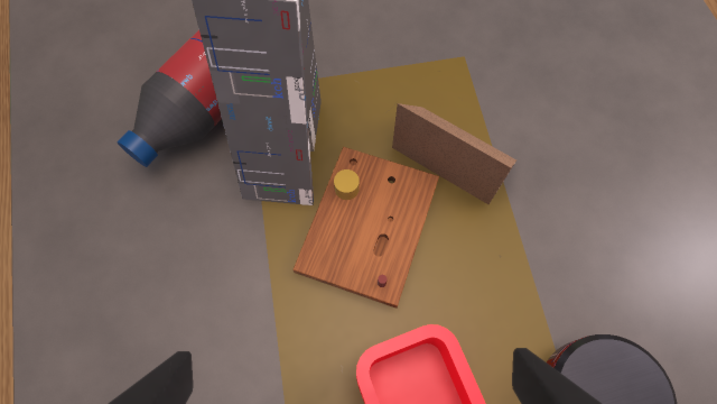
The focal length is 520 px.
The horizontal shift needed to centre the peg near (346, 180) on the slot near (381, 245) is 0.057 metres.
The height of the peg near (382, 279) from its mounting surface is 0.013 metres.
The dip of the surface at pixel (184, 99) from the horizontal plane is 33°.
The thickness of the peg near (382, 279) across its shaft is 0.007 metres.
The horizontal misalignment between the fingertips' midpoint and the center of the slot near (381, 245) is 0.116 metres.
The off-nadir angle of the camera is 22°.
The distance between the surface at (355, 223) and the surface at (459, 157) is 0.099 metres.
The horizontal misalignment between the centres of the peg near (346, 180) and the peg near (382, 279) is 0.085 metres.
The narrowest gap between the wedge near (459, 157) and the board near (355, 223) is 0.005 metres.
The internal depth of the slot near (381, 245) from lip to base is 0.008 metres.
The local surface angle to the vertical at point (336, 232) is 90°.
